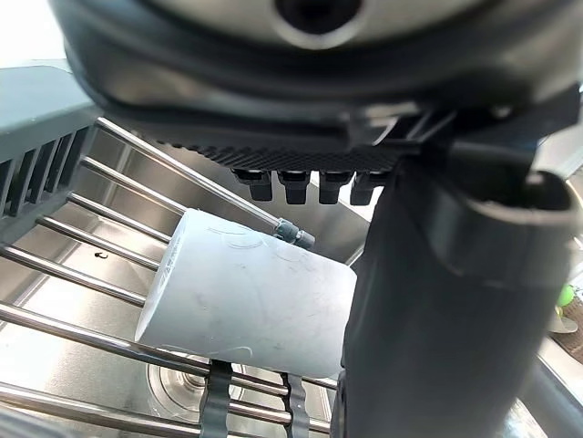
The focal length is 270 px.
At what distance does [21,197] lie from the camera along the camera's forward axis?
0.142 metres

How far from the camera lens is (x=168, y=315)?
0.133 metres

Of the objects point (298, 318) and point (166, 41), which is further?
point (298, 318)

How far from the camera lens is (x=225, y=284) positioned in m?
0.142

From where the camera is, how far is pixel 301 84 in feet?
0.141

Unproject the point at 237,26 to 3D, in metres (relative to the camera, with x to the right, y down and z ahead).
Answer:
(-0.009, -0.028, 0.038)

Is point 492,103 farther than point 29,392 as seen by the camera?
No

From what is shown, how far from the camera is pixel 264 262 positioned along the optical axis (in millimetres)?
155

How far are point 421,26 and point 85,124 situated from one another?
0.798 ft

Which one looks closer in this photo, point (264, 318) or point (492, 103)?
point (492, 103)

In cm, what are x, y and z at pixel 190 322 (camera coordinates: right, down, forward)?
(-5.6, 4.5, 13.7)

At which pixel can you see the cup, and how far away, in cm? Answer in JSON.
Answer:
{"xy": [247, 306], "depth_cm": 14.5}

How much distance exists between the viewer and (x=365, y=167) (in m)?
0.073

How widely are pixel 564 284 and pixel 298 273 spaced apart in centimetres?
12.7

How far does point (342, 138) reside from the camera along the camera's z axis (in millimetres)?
52

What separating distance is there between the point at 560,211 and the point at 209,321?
0.457 ft

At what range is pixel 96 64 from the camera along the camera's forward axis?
0.141 feet
